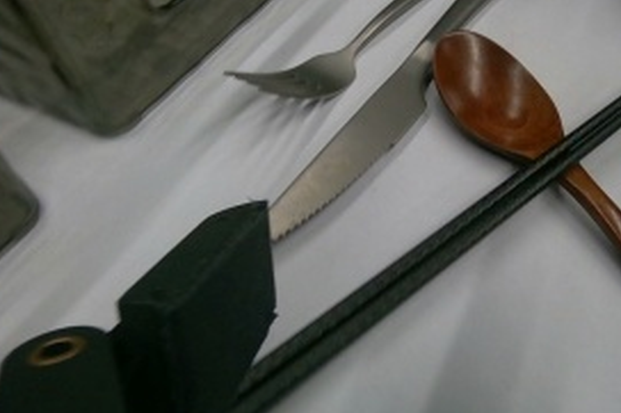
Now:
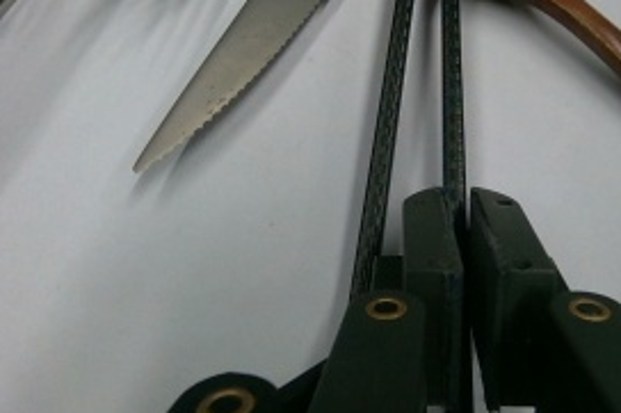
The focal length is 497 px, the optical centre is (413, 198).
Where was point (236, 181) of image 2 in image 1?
[301, 280]
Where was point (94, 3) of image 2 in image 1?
[214, 117]
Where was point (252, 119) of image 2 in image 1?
[321, 232]
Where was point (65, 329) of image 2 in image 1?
hidden
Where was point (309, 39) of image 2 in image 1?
[375, 174]
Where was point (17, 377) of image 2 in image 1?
hidden
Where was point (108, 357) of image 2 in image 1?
hidden
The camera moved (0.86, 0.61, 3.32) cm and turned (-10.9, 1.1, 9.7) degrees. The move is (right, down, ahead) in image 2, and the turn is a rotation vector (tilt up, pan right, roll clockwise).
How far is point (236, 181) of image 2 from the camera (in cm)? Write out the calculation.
Same point in image 1: (301, 280)
Lens distortion: small
With the camera's turn undone = (301, 280) rotated by (10.9, -1.1, -9.7) degrees = (300, 204)
Shift in x = 300 - 236 = 64 px
Pixels from centre = 300 - 413 = -113 px
Depth = (focal length * move right - pixels from centre * move ahead) / shift = (497 * 0.86 - (-113) * 3.32) / 64 = (427.42 - (-375.16)) / 64 = 802.58 / 64 = 12.5 cm
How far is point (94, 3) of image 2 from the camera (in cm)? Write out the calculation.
Same point in image 1: (214, 117)
Lens distortion: small
With the camera's turn undone = (214, 117) rotated by (10.9, -1.1, -9.7) degrees = (174, 53)
Shift in x = 174 - 94 = 80 px
Pixels from centre = 174 - 413 = -239 px
Depth = (focal length * move right - pixels from centre * move ahead) / shift = (497 * 0.86 - (-239) * 3.32) / 80 = (427.42 - (-793.48)) / 80 = 1220.9 / 80 = 15.3 cm
